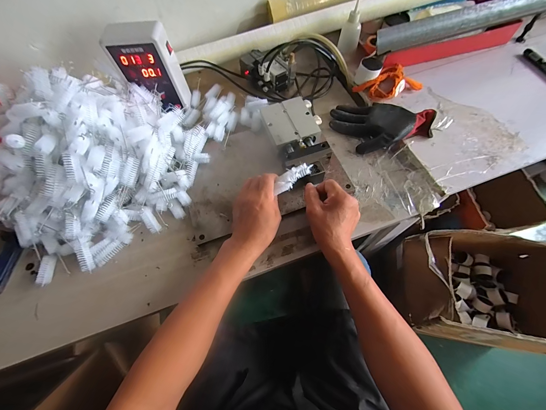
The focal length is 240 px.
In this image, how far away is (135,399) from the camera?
27.5 cm

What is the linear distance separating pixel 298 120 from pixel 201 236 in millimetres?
303

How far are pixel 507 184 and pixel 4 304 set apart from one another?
160.1cm

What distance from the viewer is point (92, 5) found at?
20.64 inches

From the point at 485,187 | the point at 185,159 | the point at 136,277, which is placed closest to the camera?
the point at 136,277

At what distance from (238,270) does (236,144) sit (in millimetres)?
287

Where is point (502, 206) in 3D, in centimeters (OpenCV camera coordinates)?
(100.9, 0.9, 105.3)

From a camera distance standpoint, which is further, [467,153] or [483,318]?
[483,318]

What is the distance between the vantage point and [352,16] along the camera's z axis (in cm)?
54.4

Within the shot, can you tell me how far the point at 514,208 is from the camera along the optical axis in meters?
1.002

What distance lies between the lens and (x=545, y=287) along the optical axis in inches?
32.09

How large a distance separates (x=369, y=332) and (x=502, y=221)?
3.720 ft

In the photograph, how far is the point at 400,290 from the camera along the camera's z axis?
2.890 ft

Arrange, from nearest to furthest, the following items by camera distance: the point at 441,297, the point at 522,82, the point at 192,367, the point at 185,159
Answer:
the point at 192,367
the point at 185,159
the point at 522,82
the point at 441,297

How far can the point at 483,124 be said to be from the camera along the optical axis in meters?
0.512

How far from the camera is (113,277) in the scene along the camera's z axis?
0.421m

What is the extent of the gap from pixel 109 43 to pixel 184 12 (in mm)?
239

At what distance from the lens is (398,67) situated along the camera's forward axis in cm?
56.5

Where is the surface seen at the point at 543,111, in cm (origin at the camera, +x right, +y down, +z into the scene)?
(60.5, -20.9, 53.5)

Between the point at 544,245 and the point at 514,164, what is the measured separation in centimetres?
53.1

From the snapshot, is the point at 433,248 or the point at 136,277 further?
the point at 433,248

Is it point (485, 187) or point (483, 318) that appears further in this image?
point (485, 187)

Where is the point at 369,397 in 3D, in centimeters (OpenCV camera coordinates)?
(16.8, 33.5, 41.6)
